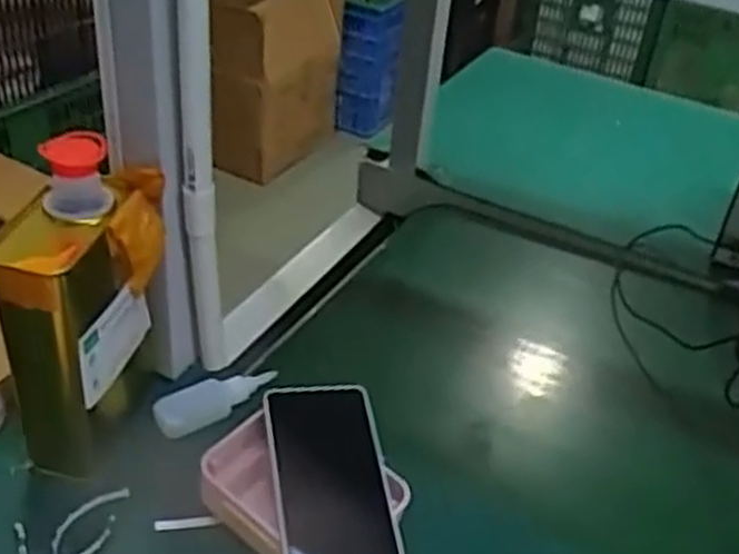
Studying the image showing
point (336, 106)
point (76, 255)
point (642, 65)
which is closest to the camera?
point (76, 255)

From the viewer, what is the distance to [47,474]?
25.56 inches

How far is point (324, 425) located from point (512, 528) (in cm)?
16.8

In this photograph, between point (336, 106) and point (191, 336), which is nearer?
point (191, 336)

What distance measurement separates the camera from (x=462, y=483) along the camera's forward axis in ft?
2.35

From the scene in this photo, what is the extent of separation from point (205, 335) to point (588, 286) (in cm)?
41.7

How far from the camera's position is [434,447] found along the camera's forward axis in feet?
2.47

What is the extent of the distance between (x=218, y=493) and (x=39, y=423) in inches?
5.47

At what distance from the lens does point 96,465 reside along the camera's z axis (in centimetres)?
65.9

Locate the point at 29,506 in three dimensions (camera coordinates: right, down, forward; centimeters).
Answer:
(-24.5, 16.5, 62.7)

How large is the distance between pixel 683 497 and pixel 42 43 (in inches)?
59.25

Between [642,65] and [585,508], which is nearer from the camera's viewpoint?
[585,508]

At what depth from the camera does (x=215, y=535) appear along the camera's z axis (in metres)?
0.63

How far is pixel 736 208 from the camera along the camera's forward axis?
0.90 m

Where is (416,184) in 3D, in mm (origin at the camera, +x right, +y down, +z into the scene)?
(57, -112, 1072)

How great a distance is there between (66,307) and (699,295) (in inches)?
24.41

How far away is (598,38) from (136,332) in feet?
7.52

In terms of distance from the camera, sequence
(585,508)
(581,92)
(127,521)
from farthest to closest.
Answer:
1. (581,92)
2. (585,508)
3. (127,521)

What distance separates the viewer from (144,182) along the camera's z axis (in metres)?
0.61

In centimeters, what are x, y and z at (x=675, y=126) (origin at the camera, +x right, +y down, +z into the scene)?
(41.3, -20.4, 121.1)

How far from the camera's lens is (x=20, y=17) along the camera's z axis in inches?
65.87

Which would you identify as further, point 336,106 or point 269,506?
point 336,106

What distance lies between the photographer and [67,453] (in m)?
0.64
